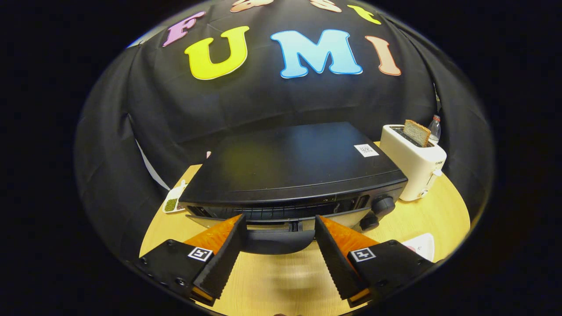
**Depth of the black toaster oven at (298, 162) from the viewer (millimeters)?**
approx. 193 millimeters

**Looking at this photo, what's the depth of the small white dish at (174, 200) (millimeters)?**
approx. 378 millimeters

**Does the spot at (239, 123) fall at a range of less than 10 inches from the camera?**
no

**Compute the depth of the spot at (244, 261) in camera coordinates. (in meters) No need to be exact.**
approx. 0.21 meters

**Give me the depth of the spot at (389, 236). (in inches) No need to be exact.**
approx. 8 inches

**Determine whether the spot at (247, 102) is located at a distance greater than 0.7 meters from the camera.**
no

